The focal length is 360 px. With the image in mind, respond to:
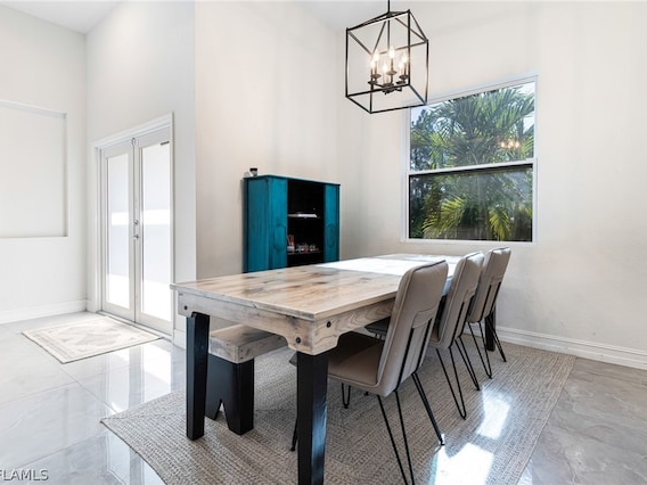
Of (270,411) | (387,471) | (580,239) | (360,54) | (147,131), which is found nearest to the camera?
(387,471)

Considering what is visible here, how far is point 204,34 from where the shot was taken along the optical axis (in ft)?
10.2

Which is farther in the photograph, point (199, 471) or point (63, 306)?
point (63, 306)

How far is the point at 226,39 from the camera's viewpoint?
329cm

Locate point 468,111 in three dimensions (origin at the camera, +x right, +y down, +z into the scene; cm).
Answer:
(148, -134, 363)

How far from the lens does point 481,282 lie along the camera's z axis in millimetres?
2392

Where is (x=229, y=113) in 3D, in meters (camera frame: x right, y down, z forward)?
(-0.87, -1.20, 3.34)

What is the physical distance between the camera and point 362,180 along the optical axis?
4.40m

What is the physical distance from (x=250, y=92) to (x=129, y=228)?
6.72ft

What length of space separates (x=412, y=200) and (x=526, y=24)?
1.91 m

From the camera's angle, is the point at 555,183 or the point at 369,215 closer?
the point at 555,183

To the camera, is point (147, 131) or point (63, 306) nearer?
point (147, 131)

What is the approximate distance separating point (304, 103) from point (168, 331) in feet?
9.52

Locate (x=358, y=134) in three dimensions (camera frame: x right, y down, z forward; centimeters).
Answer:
(43, -133, 443)

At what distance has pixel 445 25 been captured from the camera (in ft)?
12.1

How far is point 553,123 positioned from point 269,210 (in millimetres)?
2627

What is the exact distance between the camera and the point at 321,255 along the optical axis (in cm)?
407

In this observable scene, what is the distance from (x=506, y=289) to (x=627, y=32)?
229 centimetres

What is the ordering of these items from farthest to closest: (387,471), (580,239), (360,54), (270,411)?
(360,54), (580,239), (270,411), (387,471)

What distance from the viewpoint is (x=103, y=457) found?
1.73 meters

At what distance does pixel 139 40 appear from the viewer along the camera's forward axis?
12.3ft

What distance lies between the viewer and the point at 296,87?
4.07 meters

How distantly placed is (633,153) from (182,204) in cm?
372
